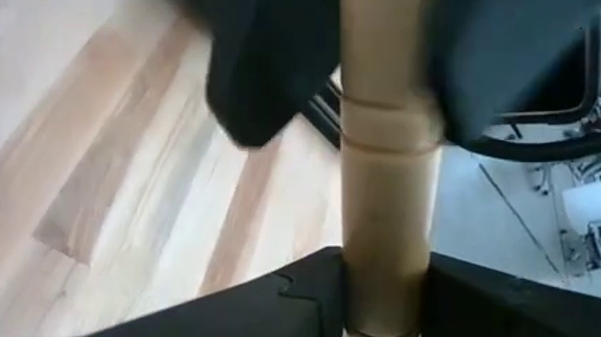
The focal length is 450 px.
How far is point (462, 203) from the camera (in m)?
3.280
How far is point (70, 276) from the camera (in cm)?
30.3
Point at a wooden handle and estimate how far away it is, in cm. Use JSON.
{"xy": [390, 119], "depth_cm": 7.3}
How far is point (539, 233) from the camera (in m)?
4.641
